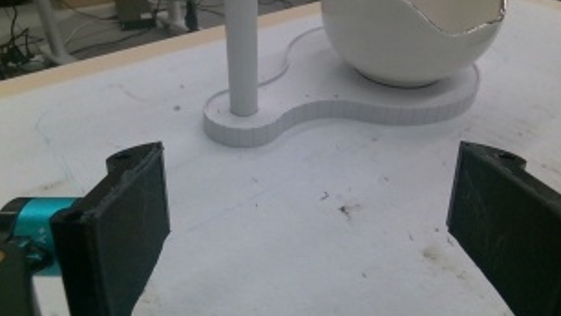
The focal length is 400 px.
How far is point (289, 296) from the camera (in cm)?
18.7
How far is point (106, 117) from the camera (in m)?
0.298
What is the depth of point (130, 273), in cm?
8.1
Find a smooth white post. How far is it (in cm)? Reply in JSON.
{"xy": [238, 50], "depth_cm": 25.4}
